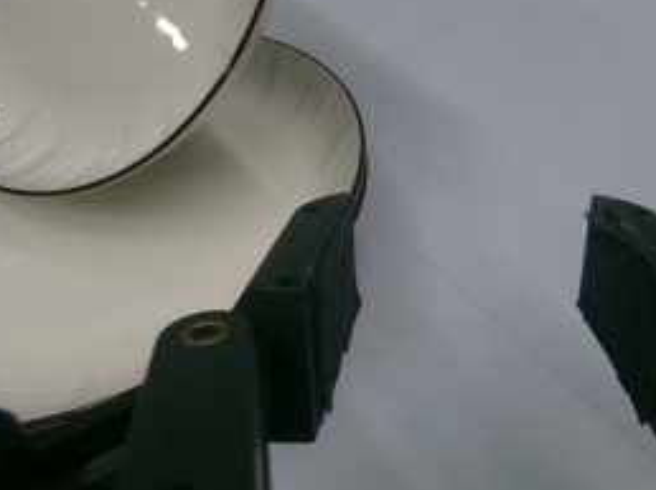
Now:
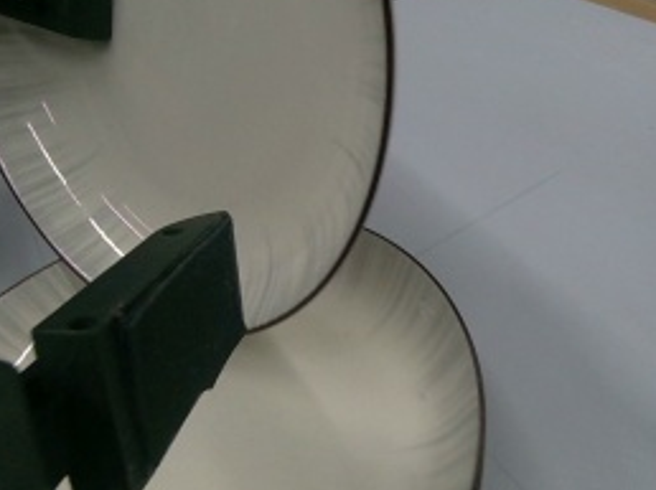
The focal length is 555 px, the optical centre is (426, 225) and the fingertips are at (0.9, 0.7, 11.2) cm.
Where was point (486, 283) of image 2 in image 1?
[394, 105]
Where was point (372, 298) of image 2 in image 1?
[284, 99]
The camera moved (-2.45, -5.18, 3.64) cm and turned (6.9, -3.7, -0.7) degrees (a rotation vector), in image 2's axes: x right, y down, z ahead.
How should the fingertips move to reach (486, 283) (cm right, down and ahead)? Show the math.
In image 1: (394, 105)
Lens distortion: small
Without the rotation = (394, 105) rotated by (-6.9, 3.7, 0.7) degrees = (431, 174)
Disparity in y = 174 - 283 = -109 px
Pixels from centre = 174 - 225 = -51 px
Depth = (focal length * move down - pixels from centre * move ahead) / disparity = (555 * (-5.18) - (-51) * 3.64) / (-109) = (-2874.9 - (-185.64)) / (-109) = -2689.26 / (-109) = 24.7 cm
Right of the camera = (x - centre x) * depth / focal length = (486 - 426) * 24.7 / 555 = 2.7 cm
Down from the camera = (y - centre y) * depth / focal length = (283 - 225) * 24.7 / 555 = 2.6 cm
Offset = (right, down, depth) - fingertips = (2.7, 2.6, 24.7) - (0.9, 0.7, 11.2) = (1.8, 1.9, 13.5) cm
Between the fingers? no
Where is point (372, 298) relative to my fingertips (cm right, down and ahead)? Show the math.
In image 1: (284, 99)
Lens distortion: small
Without the rotation = (284, 99) rotated by (-6.9, 3.7, 0.7) degrees = (325, 168)
Disparity in y = 168 - 298 = -130 px
Pixels from centre = 168 - 225 = -57 px
Depth = (focal length * move down - pixels from centre * move ahead) / disparity = (555 * (-5.18) - (-57) * 3.64) / (-130) = (-2874.9 - (-207.48)) / (-130) = -2667.42 / (-130) = 20.5 cm
Right of the camera = (x - centre x) * depth / focal length = (372 - 426) * 20.5 / 555 = -2.0 cm
Down from the camera = (y - centre y) * depth / focal length = (298 - 225) * 20.5 / 555 = 2.7 cm
Offset = (right, down, depth) - fingertips = (-2.0, 2.7, 20.5) - (0.9, 0.7, 11.2) = (-2.9, 2.0, 9.3) cm
Between the fingers? no
